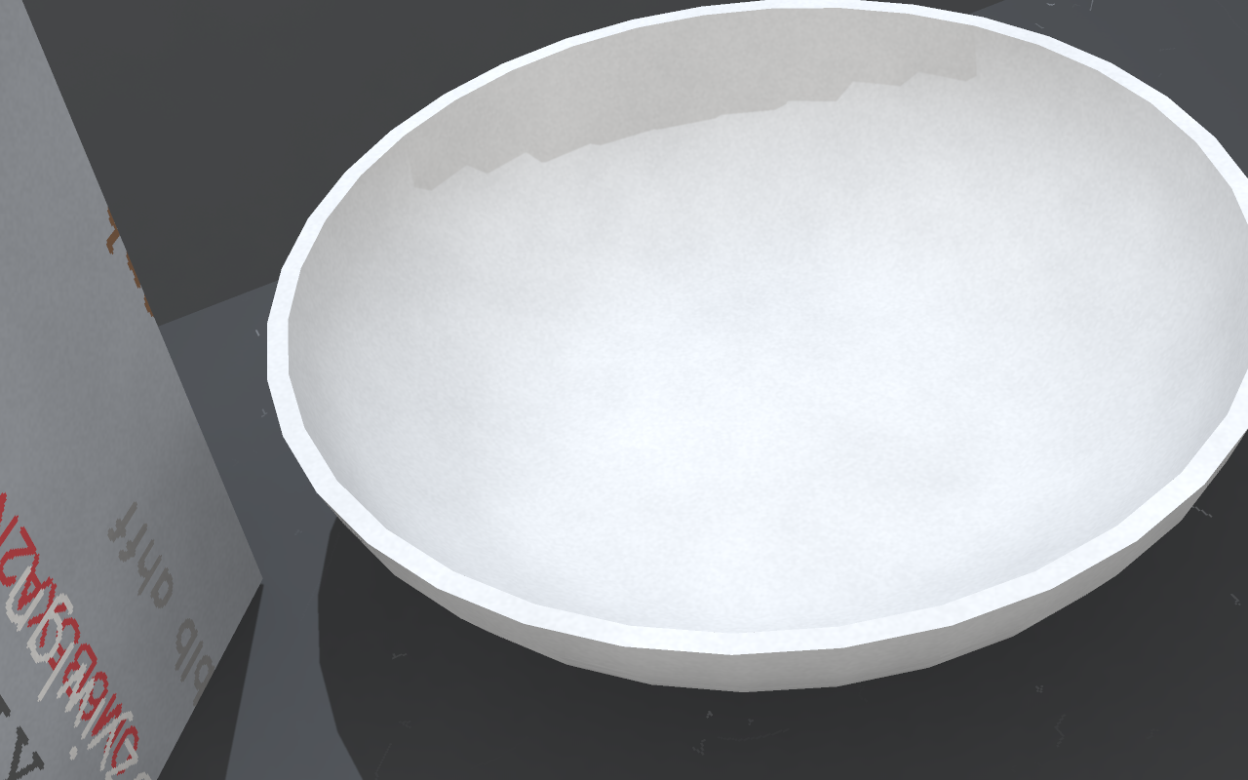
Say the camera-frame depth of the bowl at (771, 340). 0.266 meters.
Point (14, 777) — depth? 0.189 meters.
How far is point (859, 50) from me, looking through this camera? 0.277 meters.
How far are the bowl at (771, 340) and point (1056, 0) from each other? 0.124 meters.
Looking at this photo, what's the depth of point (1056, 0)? 0.339 meters.
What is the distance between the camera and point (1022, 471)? 0.237 meters.
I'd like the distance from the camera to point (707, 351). 0.266 meters.
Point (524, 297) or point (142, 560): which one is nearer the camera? Point (142, 560).
